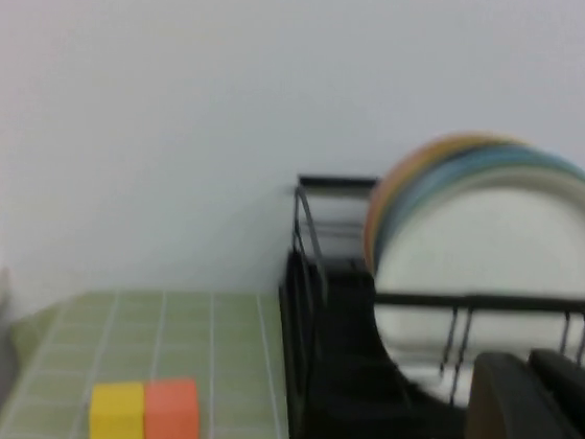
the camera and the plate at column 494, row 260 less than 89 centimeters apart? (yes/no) yes
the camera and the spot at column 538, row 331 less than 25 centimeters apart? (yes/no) no
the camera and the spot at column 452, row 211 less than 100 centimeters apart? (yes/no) yes
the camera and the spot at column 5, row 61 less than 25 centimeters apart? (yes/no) no
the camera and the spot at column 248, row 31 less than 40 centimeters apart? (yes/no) no
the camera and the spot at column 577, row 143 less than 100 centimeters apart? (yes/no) yes
